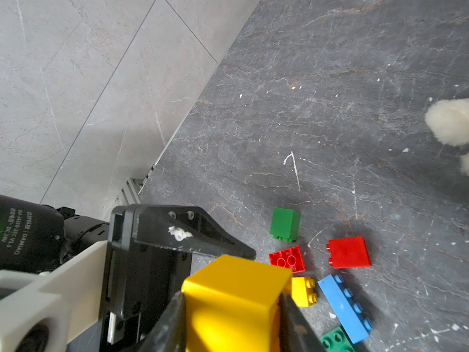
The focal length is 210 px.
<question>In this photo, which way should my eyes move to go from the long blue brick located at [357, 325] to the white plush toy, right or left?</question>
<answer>right</answer>
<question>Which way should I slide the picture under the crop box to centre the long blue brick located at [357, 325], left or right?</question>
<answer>left</answer>
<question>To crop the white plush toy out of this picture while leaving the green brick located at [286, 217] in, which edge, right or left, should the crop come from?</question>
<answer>right</answer>
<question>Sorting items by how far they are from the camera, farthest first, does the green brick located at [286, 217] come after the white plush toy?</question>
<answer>no</answer>
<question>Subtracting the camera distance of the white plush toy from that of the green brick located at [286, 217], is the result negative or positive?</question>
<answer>positive</answer>
